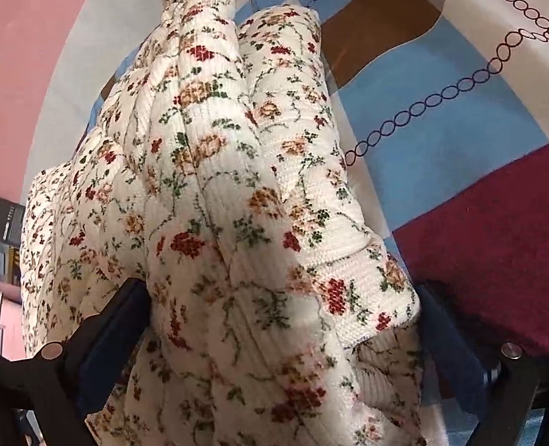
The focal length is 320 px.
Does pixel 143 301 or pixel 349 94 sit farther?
pixel 349 94

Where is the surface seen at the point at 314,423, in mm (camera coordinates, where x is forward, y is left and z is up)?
(65, -9, -48)

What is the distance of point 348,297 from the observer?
86 mm

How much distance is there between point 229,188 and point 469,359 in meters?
0.078

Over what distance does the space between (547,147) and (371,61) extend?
9.9 centimetres

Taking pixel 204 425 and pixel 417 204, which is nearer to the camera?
pixel 204 425

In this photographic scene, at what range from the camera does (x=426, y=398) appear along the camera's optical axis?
0.089m

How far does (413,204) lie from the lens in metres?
0.112

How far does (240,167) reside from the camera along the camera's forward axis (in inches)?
3.32

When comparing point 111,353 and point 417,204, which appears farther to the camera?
point 417,204

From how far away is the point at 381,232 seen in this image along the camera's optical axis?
0.120m

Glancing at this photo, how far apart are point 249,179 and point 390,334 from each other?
2.51 inches

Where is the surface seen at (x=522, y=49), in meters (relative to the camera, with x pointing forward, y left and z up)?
(0.081, -0.096, 0.064)

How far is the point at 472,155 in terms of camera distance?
0.319ft

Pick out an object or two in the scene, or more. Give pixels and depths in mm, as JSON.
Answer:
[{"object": "garment", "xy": [229, 168], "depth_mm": 84}, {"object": "checked bedsheet", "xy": [541, 105], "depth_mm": 76}]

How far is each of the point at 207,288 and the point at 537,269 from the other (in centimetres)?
9.7

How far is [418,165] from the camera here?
0.373ft

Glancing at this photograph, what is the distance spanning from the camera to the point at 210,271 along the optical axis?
0.272 ft
